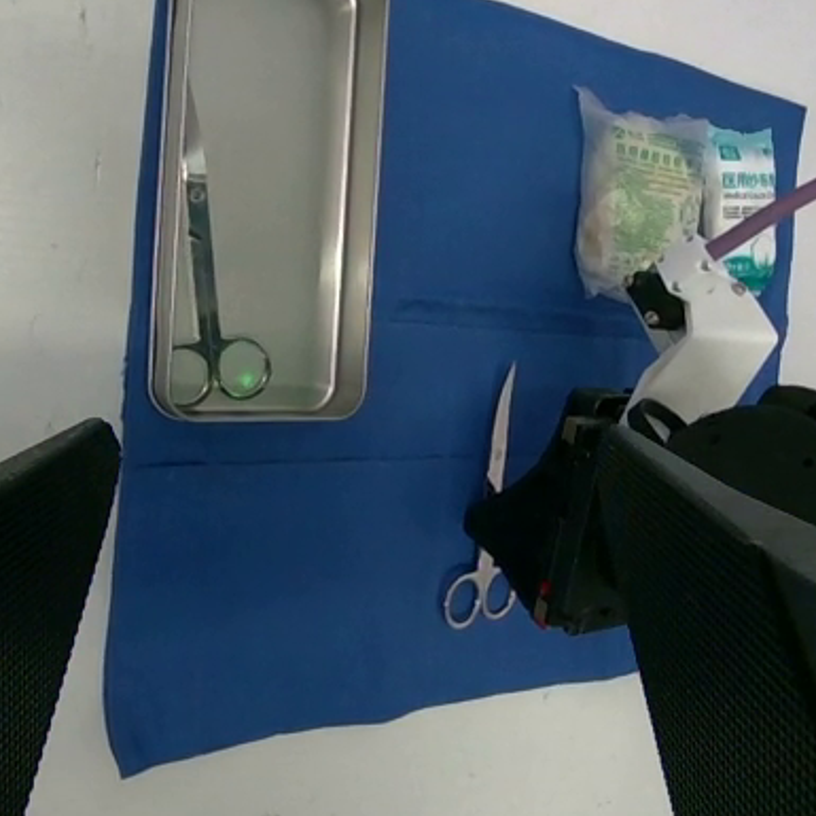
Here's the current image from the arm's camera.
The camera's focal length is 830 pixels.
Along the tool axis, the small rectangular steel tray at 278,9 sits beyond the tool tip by 26.2 cm.
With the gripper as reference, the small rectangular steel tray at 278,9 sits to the left.
